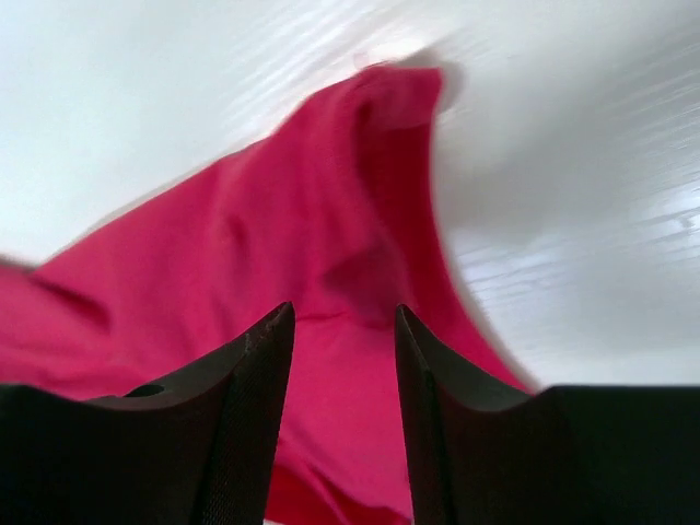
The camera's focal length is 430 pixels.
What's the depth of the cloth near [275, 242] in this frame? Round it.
0.19 m.
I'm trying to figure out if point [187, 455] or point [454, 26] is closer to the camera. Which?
Point [187, 455].
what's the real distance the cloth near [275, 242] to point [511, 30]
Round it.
0.12 m.
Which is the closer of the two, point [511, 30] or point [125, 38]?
Point [511, 30].
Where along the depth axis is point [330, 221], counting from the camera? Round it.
0.18 m.
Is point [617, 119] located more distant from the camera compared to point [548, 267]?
No.
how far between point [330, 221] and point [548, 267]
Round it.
0.09 m.
